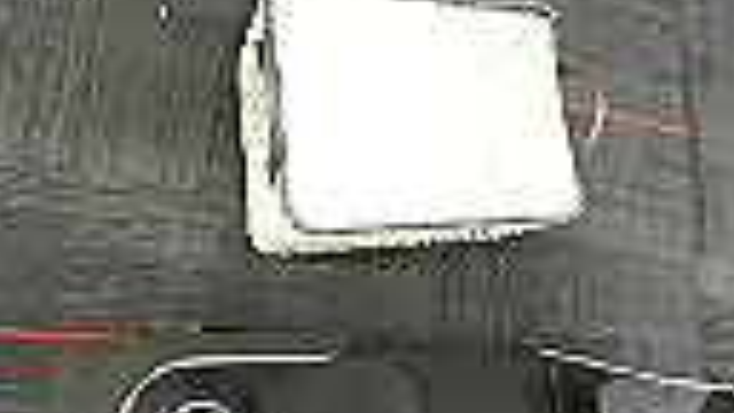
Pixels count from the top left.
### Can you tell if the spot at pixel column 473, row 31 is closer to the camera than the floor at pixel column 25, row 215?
No.

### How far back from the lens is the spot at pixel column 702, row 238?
98 cm.

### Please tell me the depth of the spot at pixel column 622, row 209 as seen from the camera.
The spot at pixel column 622, row 209 sits about 92 cm away.

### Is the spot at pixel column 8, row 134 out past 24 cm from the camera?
Yes.

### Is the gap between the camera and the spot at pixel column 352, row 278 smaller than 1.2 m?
Yes.

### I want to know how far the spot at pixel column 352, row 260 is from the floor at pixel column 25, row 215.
roughly 40 cm

